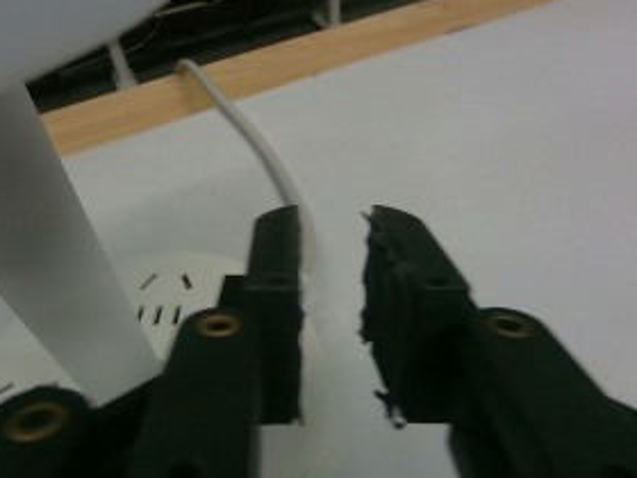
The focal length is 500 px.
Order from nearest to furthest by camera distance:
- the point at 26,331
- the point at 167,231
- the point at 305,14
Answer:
the point at 26,331
the point at 167,231
the point at 305,14

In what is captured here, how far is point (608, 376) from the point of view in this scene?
0.18 metres

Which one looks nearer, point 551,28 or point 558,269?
point 558,269

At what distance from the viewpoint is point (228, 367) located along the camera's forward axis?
6.5 centimetres

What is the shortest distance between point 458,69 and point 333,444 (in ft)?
0.82

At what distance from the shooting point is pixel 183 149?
0.899 ft

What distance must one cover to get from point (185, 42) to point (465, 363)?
1.64m

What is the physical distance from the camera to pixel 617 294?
0.651 feet

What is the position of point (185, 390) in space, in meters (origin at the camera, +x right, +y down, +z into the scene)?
(-0.016, 0.019, 0.060)

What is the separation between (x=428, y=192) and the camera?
24.2 centimetres

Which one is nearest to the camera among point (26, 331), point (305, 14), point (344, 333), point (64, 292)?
point (64, 292)

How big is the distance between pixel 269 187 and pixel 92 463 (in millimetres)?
196

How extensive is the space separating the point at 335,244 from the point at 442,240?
0.05 metres

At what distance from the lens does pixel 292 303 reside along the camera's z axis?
0.257 ft

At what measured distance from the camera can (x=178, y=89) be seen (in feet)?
1.13

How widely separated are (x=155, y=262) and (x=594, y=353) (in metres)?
0.16

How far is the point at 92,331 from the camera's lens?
108mm

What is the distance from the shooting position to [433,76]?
31.4 cm

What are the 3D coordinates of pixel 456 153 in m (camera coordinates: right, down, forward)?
(0.071, -0.045, 0.261)

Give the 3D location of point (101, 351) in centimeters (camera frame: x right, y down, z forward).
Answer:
(-5.1, 2.7, 11.4)

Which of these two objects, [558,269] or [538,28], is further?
[538,28]

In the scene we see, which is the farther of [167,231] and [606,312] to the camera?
[167,231]

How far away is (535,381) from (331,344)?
0.13m
